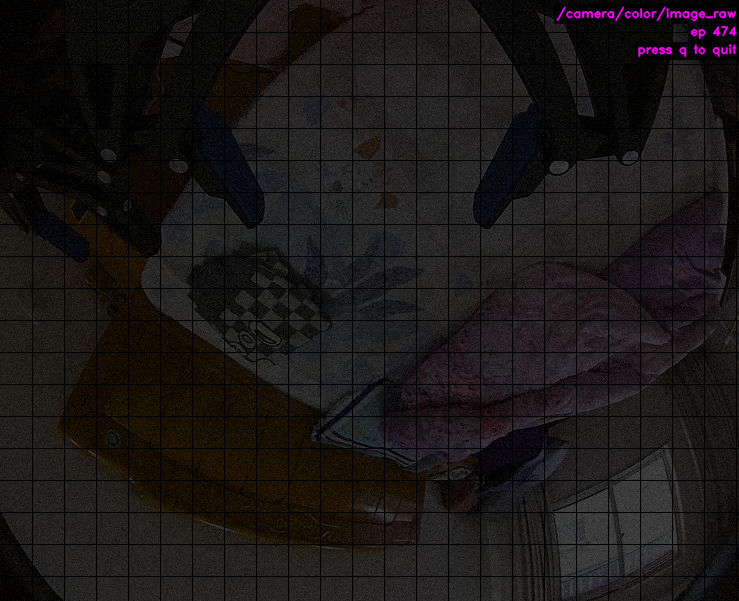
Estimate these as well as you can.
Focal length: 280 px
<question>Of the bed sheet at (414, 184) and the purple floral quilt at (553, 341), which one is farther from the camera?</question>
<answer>purple floral quilt</answer>
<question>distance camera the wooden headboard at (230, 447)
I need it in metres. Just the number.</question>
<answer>0.762</answer>
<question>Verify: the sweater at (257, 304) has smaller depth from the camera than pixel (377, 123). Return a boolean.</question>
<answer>false</answer>
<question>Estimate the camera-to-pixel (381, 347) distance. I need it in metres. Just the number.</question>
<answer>0.884</answer>
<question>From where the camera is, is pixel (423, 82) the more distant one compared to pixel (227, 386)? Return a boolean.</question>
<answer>false</answer>
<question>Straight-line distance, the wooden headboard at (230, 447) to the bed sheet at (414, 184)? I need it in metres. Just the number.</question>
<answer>0.935</answer>
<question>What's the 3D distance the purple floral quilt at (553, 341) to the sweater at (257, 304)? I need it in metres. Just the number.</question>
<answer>0.836</answer>
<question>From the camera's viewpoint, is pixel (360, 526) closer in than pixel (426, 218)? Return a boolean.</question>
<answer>false</answer>
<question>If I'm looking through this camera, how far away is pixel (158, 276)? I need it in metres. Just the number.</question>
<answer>0.682</answer>
